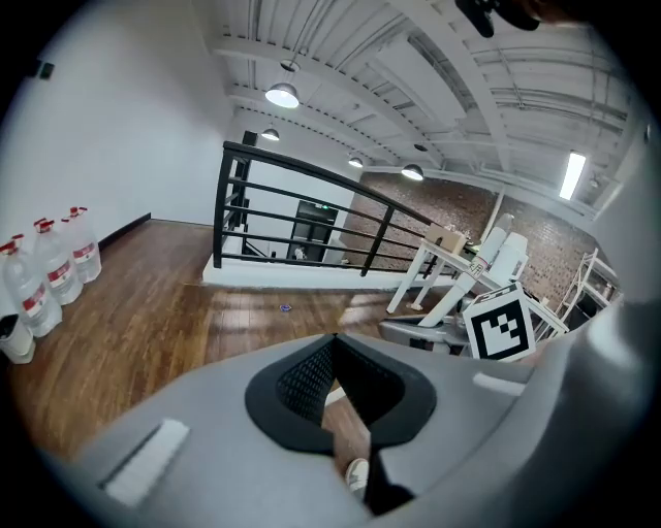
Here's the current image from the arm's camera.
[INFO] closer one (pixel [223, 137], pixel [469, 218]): Pixel [469, 218].
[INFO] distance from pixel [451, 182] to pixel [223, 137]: 22.0 feet.
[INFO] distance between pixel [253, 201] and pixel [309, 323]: 17.7 feet.
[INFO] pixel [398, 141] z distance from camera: 11.9 feet.
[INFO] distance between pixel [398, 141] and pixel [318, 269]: 14.9 feet.
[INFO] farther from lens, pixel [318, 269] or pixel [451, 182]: Pixel [451, 182].
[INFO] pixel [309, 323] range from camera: 3.3 feet.
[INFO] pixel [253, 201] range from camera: 16.6 feet.
